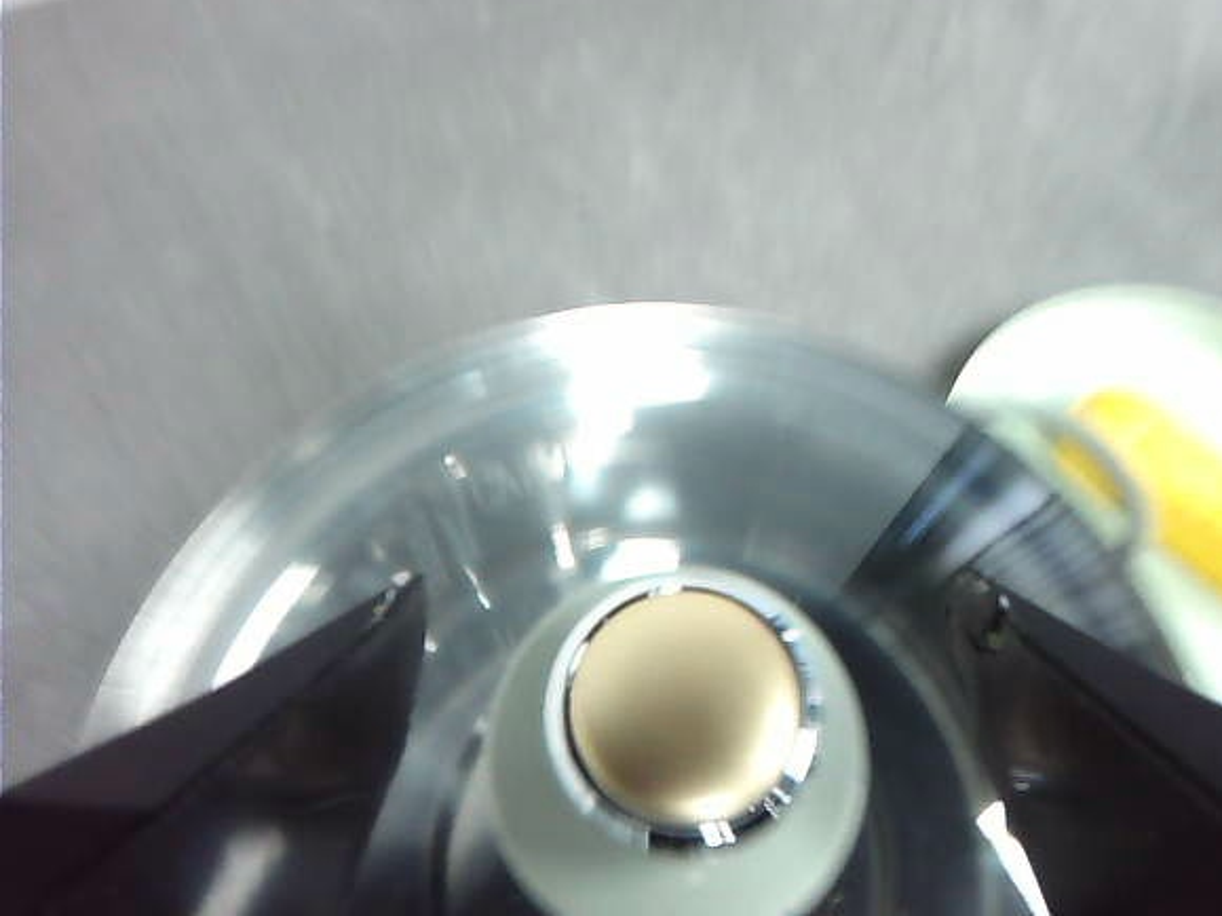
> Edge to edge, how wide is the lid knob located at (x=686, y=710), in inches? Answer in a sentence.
Measured across, the lid knob located at (x=686, y=710) comes to 1.5 in.
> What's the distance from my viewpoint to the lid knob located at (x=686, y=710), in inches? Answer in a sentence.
From the lens, the lid knob located at (x=686, y=710) is about 6.2 in away.
